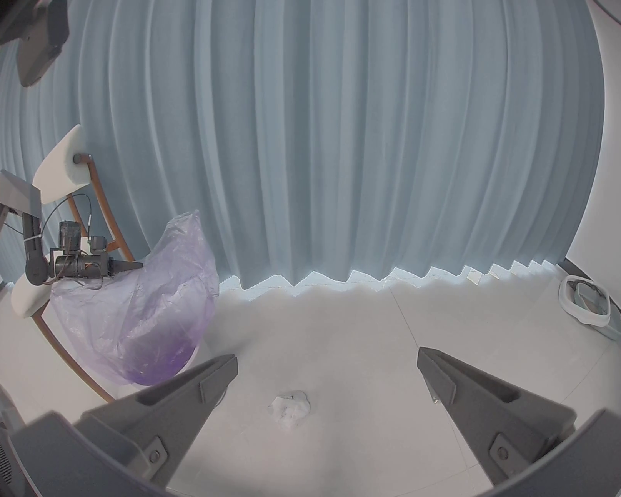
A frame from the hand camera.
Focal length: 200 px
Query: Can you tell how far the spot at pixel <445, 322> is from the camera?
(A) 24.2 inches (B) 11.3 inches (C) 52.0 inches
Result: (A)
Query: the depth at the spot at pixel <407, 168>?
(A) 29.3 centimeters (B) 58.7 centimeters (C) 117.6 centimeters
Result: (B)
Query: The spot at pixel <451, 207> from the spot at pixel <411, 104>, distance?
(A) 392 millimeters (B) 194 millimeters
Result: (A)
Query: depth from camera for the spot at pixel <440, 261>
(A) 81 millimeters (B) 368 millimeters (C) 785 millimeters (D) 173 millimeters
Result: (C)
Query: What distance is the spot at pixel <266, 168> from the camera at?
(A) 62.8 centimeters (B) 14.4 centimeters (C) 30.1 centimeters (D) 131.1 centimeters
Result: (A)
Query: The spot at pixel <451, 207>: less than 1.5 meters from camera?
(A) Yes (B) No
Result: (A)
